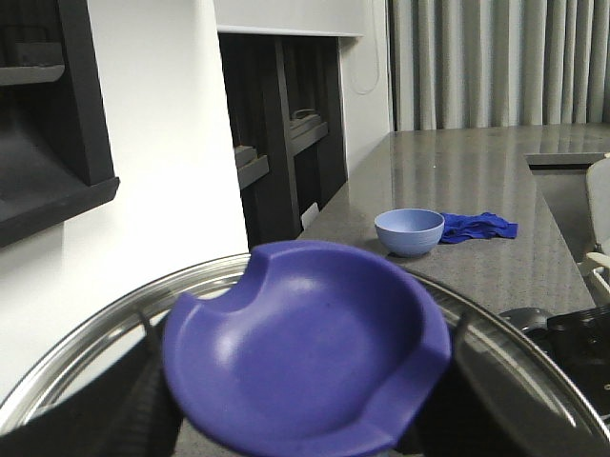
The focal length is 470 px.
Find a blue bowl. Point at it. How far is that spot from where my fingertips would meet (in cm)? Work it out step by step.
Where the fingertips would meet: pixel (303, 342), depth ≈ 11.6 cm
Blue bowl: pixel (409, 231), depth ≈ 103.0 cm
Ahead = object depth - fingertip depth = 103.0 - 11.6 = 91.4 cm
Right of the fingertips ≈ 22.8 cm
Down from the fingertips ≈ 1.6 cm
Straight-line distance = sqrt(ahead^2 + right^2 + down^2) = sqrt(91.4^2 + 22.8^2 + 1.6^2) = 94.2 cm
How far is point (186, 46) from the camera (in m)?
0.689
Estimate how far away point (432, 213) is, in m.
1.012
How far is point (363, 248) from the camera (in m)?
1.057
